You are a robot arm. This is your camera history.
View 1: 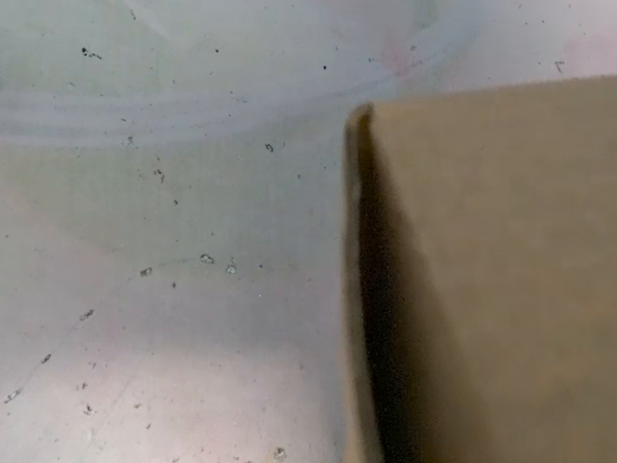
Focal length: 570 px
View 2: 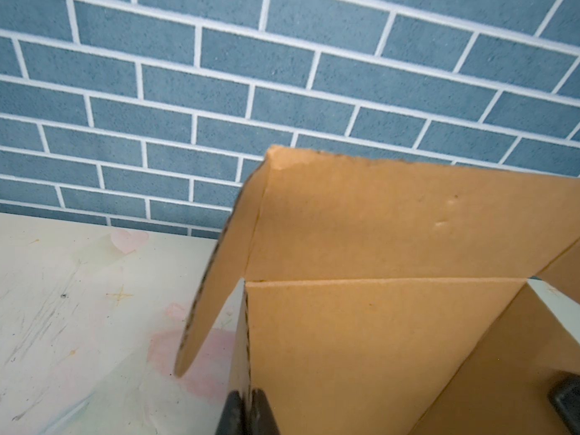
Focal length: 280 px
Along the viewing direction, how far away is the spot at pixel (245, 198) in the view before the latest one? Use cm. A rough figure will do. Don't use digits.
Twenty-three centimetres
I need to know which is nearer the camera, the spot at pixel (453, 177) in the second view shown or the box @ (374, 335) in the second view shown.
The spot at pixel (453, 177) in the second view shown
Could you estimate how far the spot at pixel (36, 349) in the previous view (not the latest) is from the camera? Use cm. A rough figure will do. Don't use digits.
Twenty centimetres
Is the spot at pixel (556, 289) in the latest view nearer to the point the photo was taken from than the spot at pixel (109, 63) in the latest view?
Yes
